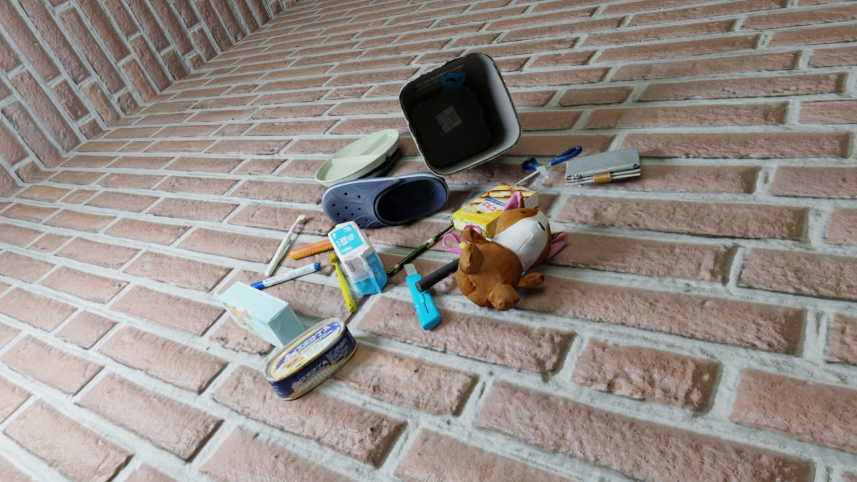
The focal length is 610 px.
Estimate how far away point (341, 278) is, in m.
1.12
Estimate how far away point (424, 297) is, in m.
1.02
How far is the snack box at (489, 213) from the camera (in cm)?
110.9
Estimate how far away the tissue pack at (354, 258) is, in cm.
110.4
